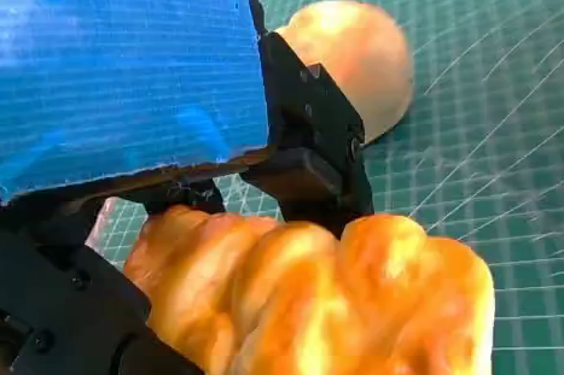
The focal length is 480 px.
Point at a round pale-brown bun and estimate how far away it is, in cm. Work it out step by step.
Pixel: (353, 37)
Edges: (316, 2), (405, 112)
Size in the image = √((405 − 316)² + (112 − 2)²) = 141 px
Physical size ≈ 6.0 cm
Distance = focal length × physical size / size in the image = 480 × 6.0 / 141 = 20.4 cm
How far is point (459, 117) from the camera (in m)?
0.194
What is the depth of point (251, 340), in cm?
11.4
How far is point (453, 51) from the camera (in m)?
0.222
